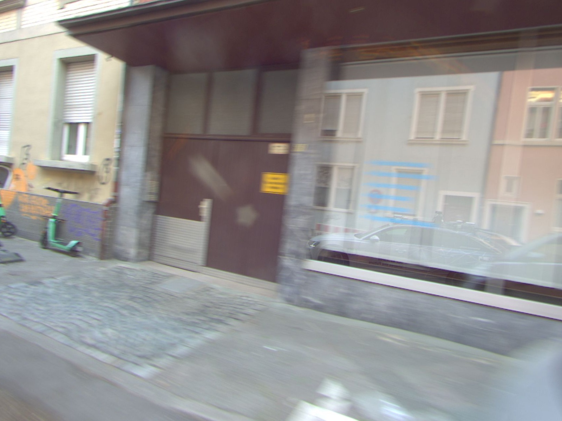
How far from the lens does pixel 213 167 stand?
585 cm

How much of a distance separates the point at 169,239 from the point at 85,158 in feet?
9.16

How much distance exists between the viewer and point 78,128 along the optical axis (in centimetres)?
800

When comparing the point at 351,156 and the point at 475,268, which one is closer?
the point at 475,268

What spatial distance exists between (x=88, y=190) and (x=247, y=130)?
356 cm

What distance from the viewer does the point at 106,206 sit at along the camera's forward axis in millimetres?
6255

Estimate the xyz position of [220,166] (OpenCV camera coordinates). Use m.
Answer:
(-1.01, -0.70, 5.79)

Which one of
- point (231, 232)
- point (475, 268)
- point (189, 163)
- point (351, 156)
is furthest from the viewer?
point (189, 163)

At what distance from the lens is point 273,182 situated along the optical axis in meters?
5.36

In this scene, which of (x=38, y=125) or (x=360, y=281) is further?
(x=38, y=125)

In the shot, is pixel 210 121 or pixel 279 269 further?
pixel 210 121

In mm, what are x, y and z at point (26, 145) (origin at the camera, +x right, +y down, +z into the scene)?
(-5692, -1400, 7879)

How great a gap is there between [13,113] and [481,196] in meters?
9.65

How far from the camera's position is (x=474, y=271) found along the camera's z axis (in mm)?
4208

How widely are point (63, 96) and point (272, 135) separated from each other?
17.1 feet

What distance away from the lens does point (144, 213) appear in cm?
625

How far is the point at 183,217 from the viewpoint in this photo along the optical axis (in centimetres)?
613

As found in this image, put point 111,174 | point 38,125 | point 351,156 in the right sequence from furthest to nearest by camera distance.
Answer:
1. point 38,125
2. point 111,174
3. point 351,156

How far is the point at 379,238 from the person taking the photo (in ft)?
15.6

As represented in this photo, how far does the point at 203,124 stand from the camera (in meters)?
5.99

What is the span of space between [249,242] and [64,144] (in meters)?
5.09

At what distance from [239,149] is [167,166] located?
1.60 meters

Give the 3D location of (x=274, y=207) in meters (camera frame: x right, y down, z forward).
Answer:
(-0.10, -0.04, 5.32)
